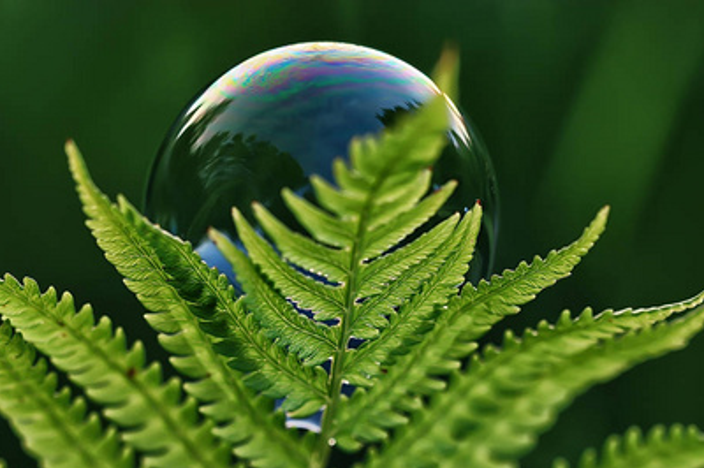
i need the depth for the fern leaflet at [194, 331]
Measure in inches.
I'd say 6.6 inches.
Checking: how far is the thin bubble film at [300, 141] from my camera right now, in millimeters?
About 235 millimeters from the camera.
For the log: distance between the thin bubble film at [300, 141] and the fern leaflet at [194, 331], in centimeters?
It comes to 7.5 centimeters.
